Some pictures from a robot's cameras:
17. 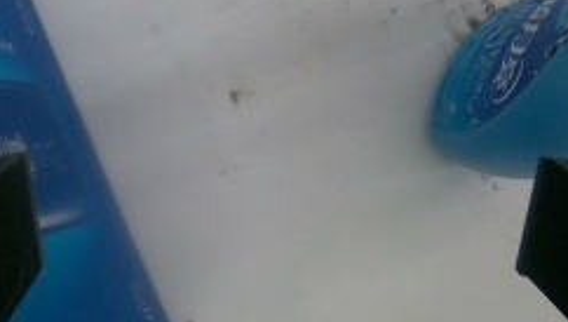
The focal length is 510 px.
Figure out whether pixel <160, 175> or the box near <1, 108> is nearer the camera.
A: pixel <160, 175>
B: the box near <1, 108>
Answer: B
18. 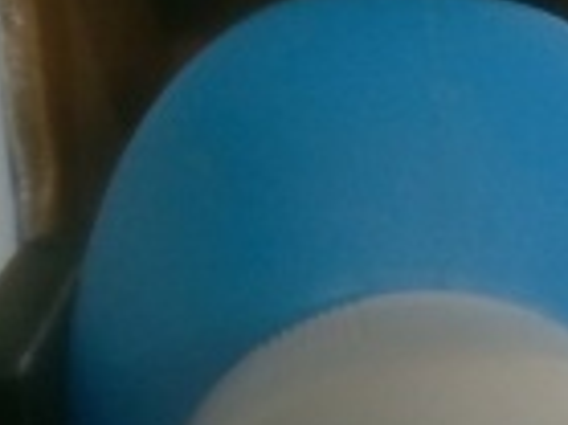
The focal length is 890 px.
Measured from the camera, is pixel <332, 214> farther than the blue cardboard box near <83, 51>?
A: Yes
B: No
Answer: B
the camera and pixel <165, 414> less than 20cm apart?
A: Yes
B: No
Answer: A
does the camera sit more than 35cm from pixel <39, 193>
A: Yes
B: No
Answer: B
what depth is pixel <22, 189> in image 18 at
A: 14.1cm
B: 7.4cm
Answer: A
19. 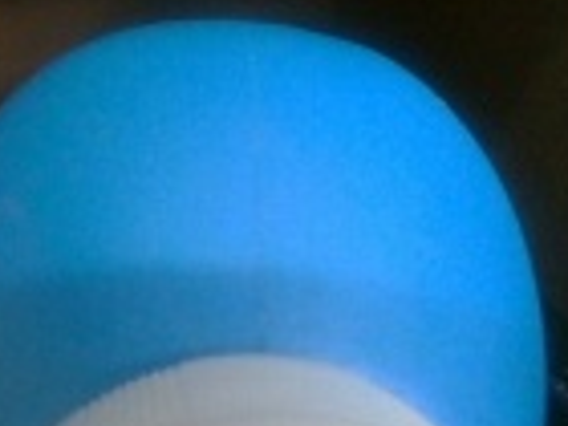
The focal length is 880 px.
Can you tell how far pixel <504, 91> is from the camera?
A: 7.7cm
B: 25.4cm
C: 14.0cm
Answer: C
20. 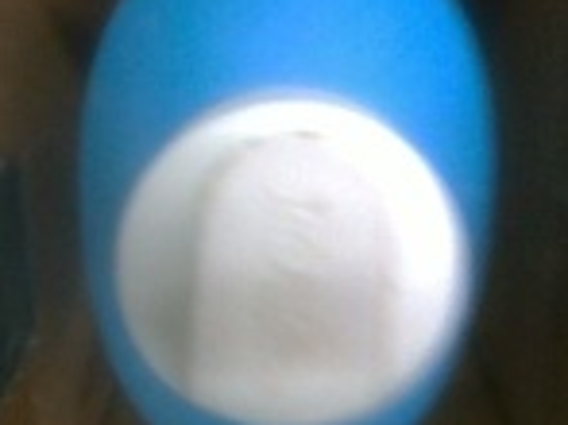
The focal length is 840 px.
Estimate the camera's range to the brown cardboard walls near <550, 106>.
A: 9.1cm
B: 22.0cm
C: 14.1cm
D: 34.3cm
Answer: C
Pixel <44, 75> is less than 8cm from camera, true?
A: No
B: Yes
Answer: A
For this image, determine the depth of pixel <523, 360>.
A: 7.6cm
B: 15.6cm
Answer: B
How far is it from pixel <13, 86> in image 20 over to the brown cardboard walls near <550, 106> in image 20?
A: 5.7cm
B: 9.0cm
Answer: B
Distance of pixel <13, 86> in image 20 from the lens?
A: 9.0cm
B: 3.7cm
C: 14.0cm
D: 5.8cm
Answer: C
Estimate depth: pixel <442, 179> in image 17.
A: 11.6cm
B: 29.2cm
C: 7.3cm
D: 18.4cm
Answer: B
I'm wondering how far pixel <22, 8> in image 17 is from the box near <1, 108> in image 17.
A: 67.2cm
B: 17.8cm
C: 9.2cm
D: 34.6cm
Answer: C
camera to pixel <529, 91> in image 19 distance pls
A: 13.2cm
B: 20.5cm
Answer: A
